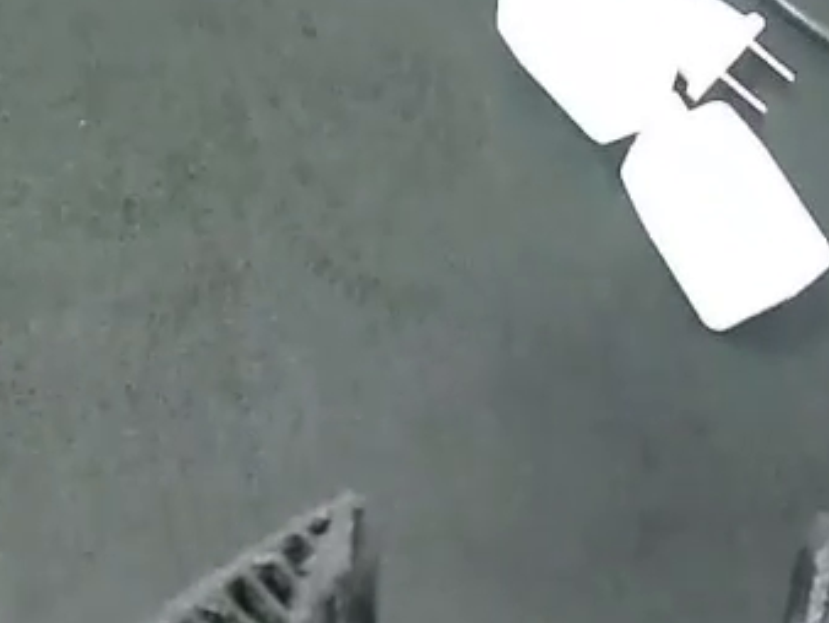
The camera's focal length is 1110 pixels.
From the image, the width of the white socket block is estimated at 0.036 m.
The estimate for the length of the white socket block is 0.054 m.
